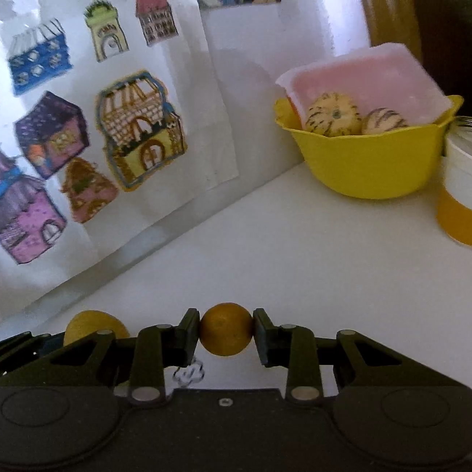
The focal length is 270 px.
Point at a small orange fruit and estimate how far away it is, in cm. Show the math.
Pixel: (226, 328)
Edge pixels: (226, 302), (226, 356)
Size in the image = 356 - 302 = 54 px
Real size ≈ 2.7 cm
Distance = focal length * real size / size in the image = 270 * 2.7 / 54 = 13.5 cm
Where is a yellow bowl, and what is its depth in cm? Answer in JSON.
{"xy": [391, 164], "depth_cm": 19.7}
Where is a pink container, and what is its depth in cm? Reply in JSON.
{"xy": [383, 76], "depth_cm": 20.1}
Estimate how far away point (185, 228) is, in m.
0.308
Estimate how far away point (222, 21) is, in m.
0.212
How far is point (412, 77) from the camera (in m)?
0.185
